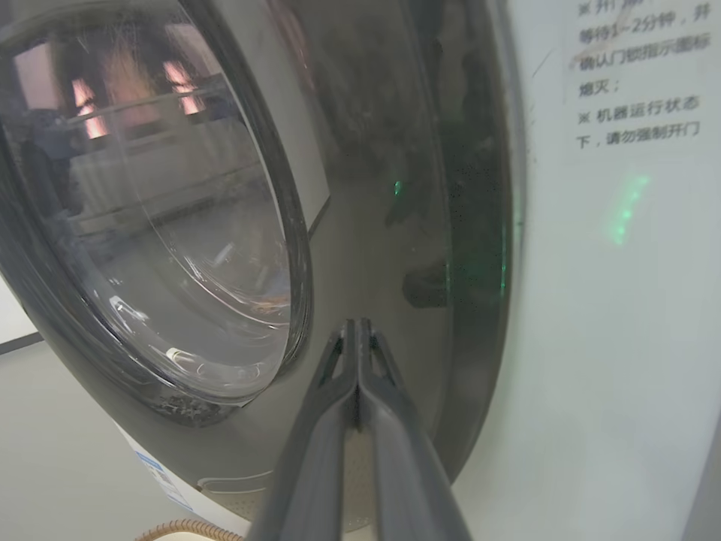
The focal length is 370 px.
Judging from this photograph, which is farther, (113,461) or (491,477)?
(113,461)

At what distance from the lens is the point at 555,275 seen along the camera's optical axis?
0.353 feet

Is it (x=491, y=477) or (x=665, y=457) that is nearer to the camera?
(x=665, y=457)

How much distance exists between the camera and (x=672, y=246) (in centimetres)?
9.1

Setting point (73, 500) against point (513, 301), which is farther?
point (73, 500)

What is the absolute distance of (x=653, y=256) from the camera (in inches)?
3.68

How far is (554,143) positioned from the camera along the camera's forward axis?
9.5cm

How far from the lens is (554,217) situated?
0.10 meters

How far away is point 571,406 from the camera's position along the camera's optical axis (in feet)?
0.40

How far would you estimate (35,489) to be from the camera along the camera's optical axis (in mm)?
635

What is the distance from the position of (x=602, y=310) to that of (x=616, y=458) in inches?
2.23

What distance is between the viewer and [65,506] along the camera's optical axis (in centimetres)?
58.8

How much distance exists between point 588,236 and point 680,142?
1.11 inches

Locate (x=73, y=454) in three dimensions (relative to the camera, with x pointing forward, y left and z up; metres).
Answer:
(0.706, 0.584, -0.374)

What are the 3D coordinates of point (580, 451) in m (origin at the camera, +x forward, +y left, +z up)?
(0.129, -0.076, -0.063)

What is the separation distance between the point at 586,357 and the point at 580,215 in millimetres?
44

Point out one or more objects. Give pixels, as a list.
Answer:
- washing machine door (390,188)

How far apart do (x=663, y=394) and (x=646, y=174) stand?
62mm
